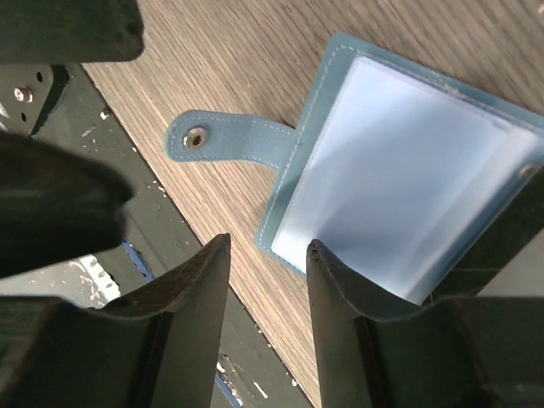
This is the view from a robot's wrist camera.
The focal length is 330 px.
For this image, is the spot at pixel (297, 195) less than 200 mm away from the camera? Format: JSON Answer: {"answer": true}
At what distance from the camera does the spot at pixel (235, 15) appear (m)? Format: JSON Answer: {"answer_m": 0.138}
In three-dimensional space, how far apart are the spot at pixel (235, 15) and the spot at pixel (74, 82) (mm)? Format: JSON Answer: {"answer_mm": 124}
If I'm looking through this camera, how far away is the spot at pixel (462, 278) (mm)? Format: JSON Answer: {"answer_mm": 118}
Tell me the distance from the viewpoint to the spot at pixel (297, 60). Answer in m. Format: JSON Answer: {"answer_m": 0.132}
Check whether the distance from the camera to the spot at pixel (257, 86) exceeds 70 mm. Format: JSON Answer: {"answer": true}
